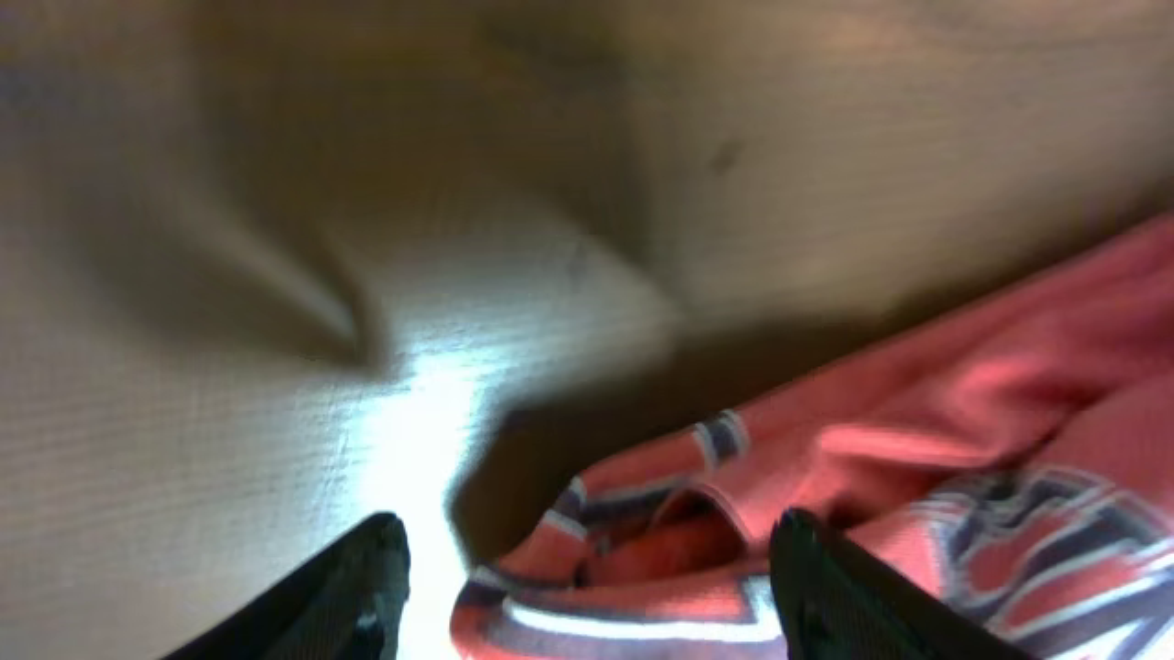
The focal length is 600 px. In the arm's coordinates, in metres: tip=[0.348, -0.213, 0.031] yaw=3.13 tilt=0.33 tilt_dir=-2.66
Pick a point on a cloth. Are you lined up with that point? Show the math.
Cloth: pixel (973, 442)
Where the gripper would land: (533, 432)
Gap right in the image ≈ 0.103 m
Gap up in the image ≈ -0.006 m
Image right, in the arm's axes = (cos(yaw), sin(yaw)) = (cos(3.13), sin(3.13)) = (-1.000, 0.012)
Image up, in the arm's axes = (-sin(yaw), cos(yaw)) = (-0.012, -1.000)
Move = gap right × image right + gap up × image up = 0.103 × (-1.000, 0.012) + (-0.006) × (-0.012, -1.000) = (-0.103, 0.007) m
Target = tip + move = (0.348, -0.213) + (-0.103, 0.007) = (0.245, -0.206) m
Length of the move = √((-0.103)² + 0.007²) = 0.103 m
Lined up (within 0.02 m)? 0.103 ≥ 0.02, so no
